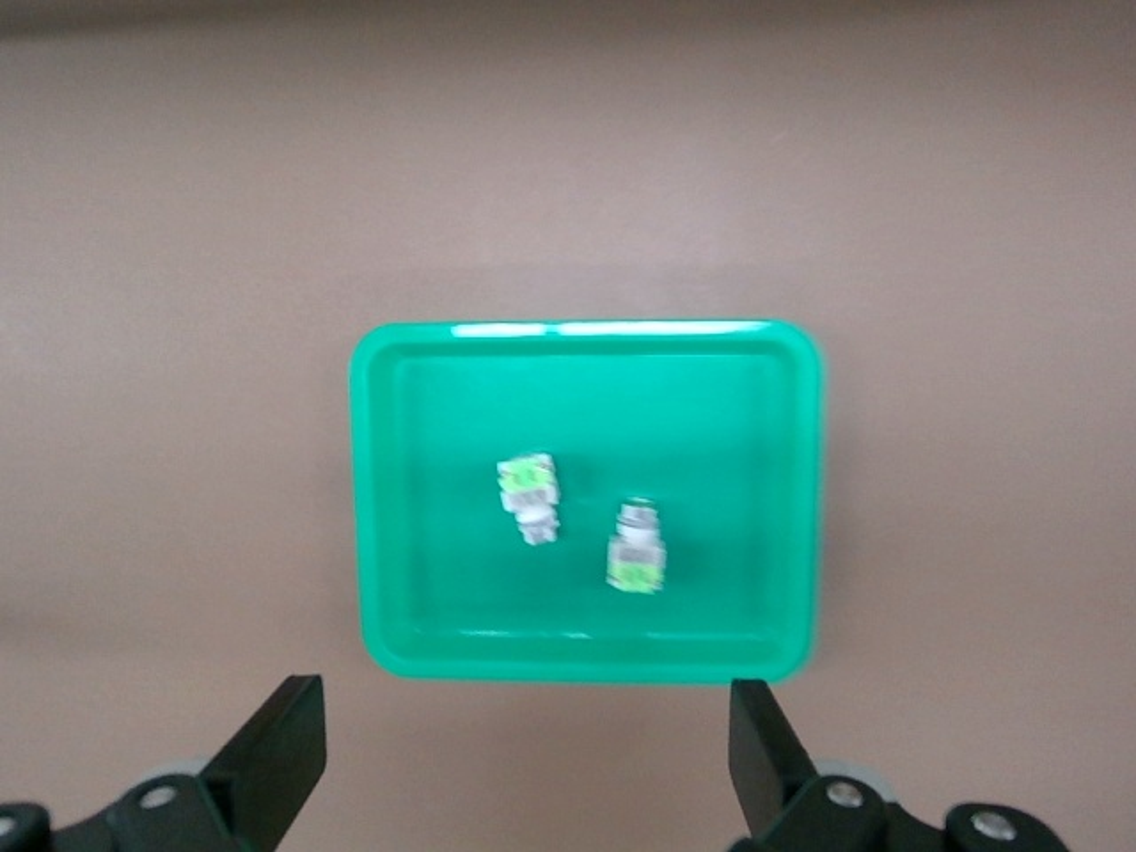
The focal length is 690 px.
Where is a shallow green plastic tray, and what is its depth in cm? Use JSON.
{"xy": [400, 533], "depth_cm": 52.2}
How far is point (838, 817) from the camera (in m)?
0.099
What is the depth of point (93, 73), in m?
0.500
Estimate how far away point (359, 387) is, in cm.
48.5
